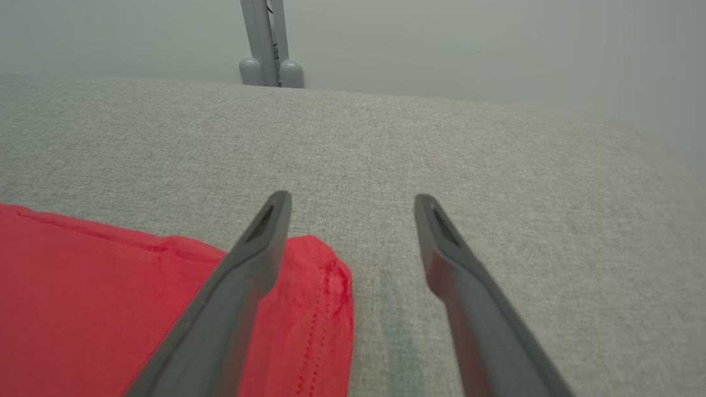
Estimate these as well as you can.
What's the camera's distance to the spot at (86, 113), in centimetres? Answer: 22.2 centimetres
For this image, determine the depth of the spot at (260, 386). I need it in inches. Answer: 4.4 inches
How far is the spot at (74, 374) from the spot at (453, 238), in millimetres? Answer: 144 millimetres
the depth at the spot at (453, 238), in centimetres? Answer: 8.8 centimetres
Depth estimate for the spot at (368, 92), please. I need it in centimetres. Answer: 54.6 centimetres
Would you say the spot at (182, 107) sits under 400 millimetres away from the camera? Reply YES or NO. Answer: YES
